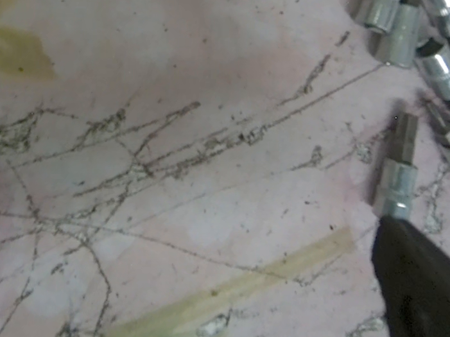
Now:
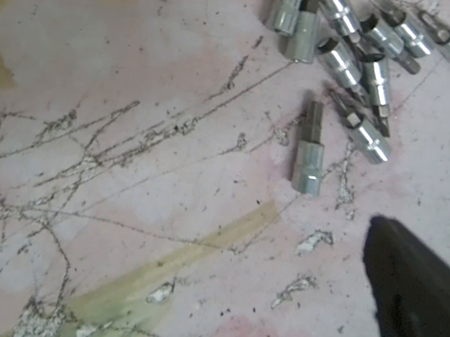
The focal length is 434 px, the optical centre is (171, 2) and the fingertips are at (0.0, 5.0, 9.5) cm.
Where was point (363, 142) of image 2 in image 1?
out of view
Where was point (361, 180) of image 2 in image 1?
out of view
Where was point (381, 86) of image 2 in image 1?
out of view
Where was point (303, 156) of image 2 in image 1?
[390, 178]
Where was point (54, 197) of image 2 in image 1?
[95, 210]
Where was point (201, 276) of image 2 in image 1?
[261, 309]
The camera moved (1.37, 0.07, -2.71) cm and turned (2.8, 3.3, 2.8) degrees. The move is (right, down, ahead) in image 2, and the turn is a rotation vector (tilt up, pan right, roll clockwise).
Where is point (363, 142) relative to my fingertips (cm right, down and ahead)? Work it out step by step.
In image 1: out of view, so can't triangulate
Depth ≈ 17.3 cm
Right of the camera ≈ 7.7 cm
Down from the camera ≈ 5.2 cm
From the fingertips = (right, down, depth) − fingertips = (7.7, 5.2, 17.3) − (0.0, 5.0, 9.5) = (7.7, 0.2, 7.8) cm
Would closing now pinch that exact spot? no
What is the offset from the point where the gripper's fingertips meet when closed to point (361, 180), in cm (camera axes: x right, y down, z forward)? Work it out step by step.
In image 1: out of view, so can't triangulate
Depth ≈ 18.3 cm
Right of the camera ≈ 8.0 cm
Down from the camera ≈ 7.0 cm
From the fingertips = (right, down, depth) − fingertips = (8.0, 7.0, 18.3) − (0.0, 5.0, 9.5) = (8.0, 2.0, 8.8) cm
Would closing now pinch that exact spot? no
